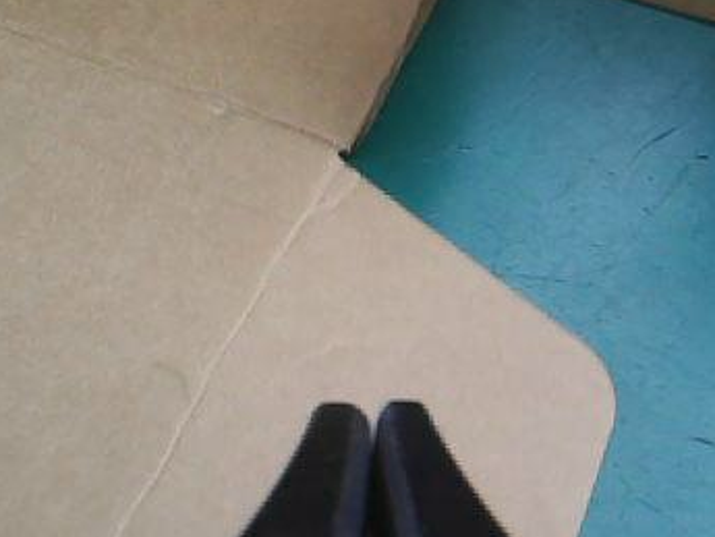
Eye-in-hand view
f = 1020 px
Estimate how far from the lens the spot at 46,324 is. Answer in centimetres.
27.4
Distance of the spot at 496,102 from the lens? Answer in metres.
0.316
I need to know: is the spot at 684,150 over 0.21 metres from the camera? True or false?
true
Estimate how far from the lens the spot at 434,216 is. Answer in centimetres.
29.5
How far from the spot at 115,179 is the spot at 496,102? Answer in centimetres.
11.8
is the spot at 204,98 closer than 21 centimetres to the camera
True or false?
false
